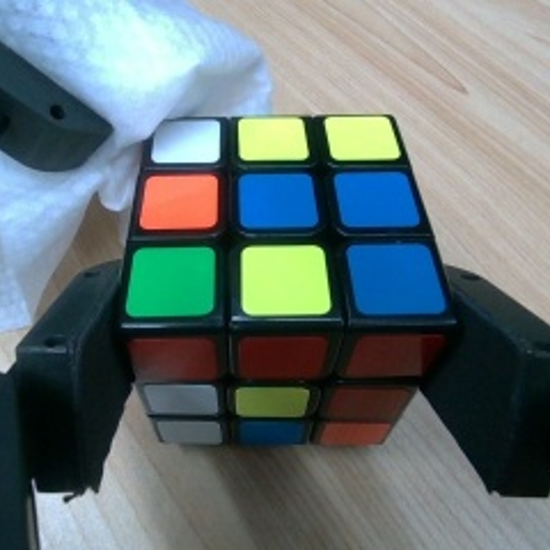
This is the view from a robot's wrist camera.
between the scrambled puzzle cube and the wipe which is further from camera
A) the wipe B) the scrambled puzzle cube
A
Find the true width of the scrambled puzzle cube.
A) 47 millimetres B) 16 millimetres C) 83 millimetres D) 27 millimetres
A
